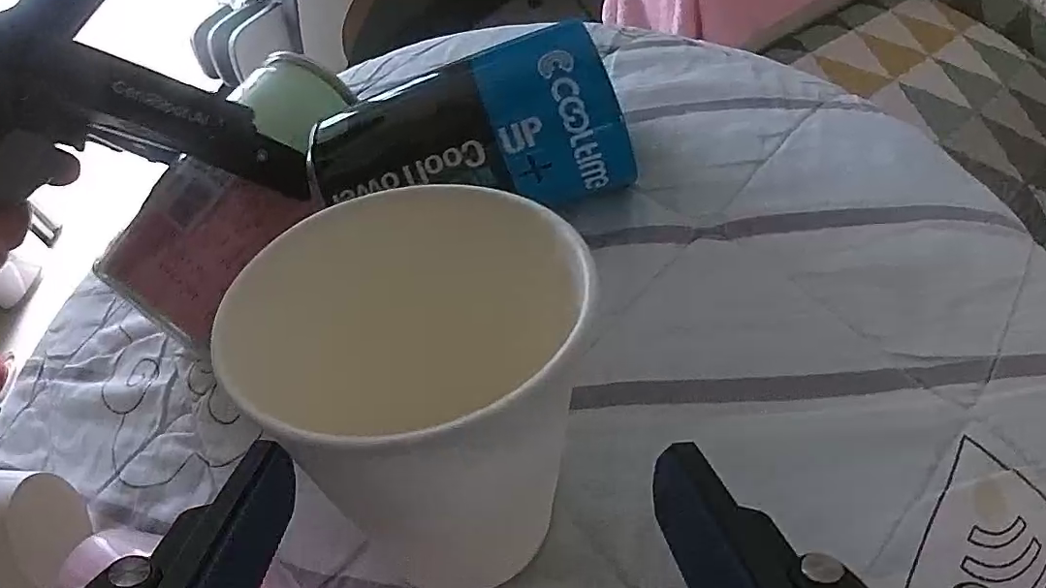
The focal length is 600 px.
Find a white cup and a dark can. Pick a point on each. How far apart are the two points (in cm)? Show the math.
White cup: at (403, 340), depth ≈ 13.4 cm
Dark can: at (527, 117), depth ≈ 18.8 cm
Gap in the image plane ≈ 7.6 cm
Depth gap = 18.8 − 13.4 = 5.4 cm
Total distance = √(gap in the image plane² + depth gap²) = √(7.6² + 5.4²) = 9.3 cm
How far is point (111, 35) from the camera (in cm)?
225.3
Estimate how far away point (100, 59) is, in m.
0.15
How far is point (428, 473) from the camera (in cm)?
9.7
